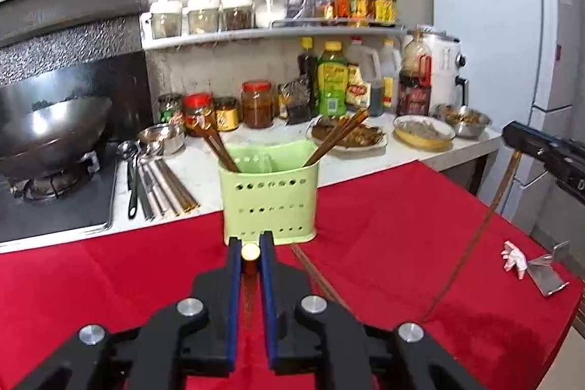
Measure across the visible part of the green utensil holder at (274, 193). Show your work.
True span ≈ 13.3 cm
Opposite edges: (221, 196), (316, 190)
Apparent span = √((316 − 221)² + (196 − 190)²) = 95 px
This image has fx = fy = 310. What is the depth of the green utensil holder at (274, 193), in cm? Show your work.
Distance = focal length × true span ÷ apparent span = 310 × 13.3 ÷ 95 = 43.4 cm
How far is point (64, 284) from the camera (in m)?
0.394
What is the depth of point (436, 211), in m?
0.500
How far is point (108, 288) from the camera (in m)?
0.393
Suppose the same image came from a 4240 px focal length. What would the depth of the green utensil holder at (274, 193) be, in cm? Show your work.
Distance = focal length × true span ÷ apparent span = 4240 × 13.3 ÷ 95 = 593.6 cm
